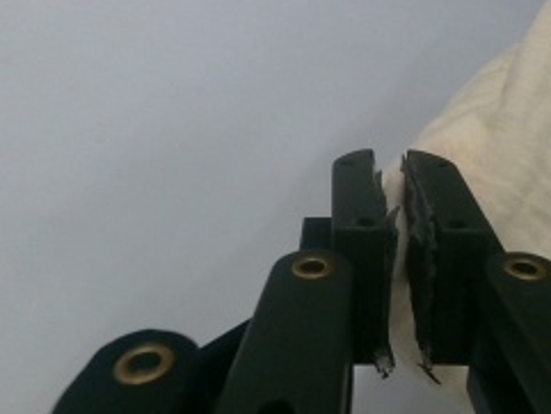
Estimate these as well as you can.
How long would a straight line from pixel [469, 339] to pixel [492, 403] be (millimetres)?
13 mm
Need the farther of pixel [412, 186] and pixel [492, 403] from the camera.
pixel [412, 186]
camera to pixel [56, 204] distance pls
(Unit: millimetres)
199 mm
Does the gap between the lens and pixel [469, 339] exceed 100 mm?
no
